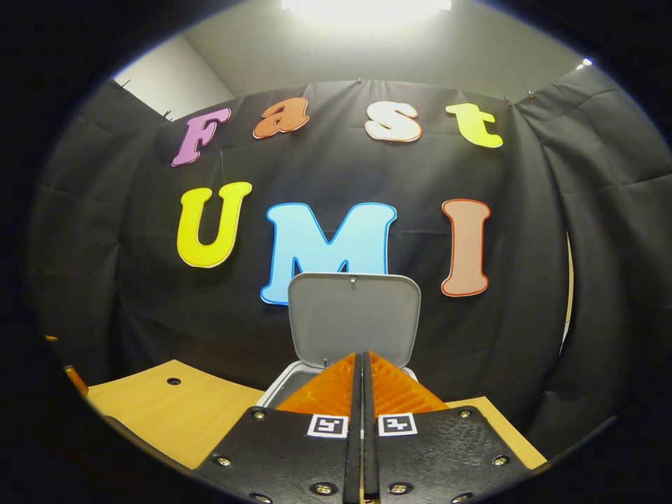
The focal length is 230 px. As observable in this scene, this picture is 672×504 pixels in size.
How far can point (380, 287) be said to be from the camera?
30.7 centimetres

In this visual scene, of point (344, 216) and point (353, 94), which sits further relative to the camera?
point (353, 94)

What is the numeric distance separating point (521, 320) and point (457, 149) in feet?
2.090

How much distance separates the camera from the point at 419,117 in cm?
60.0

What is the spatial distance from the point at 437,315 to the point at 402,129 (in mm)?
654

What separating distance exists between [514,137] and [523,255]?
51.6cm

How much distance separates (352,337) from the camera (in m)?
0.321

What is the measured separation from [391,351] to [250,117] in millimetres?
971

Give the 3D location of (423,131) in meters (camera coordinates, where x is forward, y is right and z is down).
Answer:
(0.586, 0.270, -0.454)

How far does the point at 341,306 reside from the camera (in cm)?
31.8

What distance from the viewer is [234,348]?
1.897 feet

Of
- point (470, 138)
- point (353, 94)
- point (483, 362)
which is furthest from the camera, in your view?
point (353, 94)

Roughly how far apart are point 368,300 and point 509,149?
30.06 inches

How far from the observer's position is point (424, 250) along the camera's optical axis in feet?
1.736

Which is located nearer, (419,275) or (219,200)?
(419,275)

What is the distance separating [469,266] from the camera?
51.8 cm

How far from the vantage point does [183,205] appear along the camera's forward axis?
0.645 metres

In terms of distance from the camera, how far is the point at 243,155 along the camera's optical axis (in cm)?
65.0

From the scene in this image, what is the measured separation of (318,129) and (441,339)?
0.823m

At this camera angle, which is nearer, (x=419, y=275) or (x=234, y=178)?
(x=419, y=275)

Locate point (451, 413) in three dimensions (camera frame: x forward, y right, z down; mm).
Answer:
(54, 41, 70)

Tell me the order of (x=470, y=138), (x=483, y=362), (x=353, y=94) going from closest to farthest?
(x=483, y=362)
(x=470, y=138)
(x=353, y=94)

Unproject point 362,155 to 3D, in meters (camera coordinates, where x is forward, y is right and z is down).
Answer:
(0.593, 0.070, -0.323)
